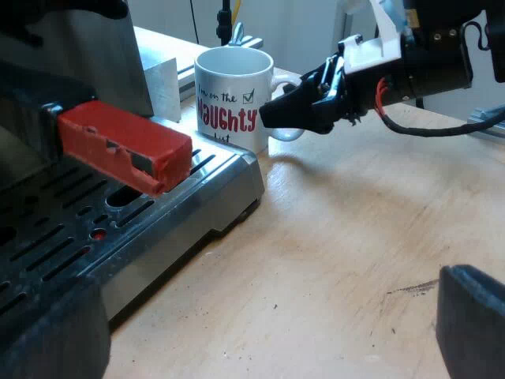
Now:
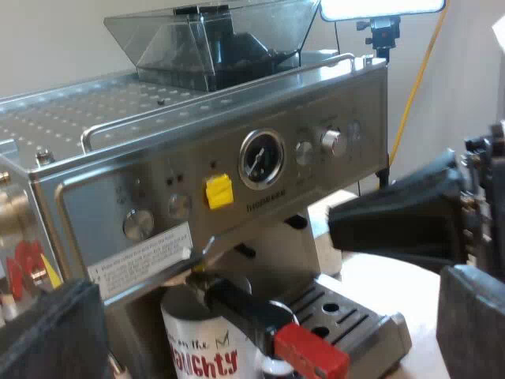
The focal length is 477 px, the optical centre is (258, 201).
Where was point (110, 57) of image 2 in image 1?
out of view
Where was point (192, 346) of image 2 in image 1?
out of view
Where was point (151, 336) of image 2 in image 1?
out of view
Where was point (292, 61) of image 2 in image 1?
out of view
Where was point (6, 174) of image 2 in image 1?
out of view
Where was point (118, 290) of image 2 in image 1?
out of view
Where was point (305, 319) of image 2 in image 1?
hidden
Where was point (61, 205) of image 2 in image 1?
out of view
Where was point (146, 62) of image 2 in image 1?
out of view
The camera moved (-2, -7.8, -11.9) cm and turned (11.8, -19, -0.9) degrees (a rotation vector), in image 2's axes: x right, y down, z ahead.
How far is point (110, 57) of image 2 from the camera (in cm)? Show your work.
Same point in image 1: out of view, so can't triangulate
Depth by eye ≈ 85.9 cm
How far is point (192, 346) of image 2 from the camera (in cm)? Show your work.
Same point in image 1: out of view, so can't triangulate
Depth by eye ≈ 40.8 cm
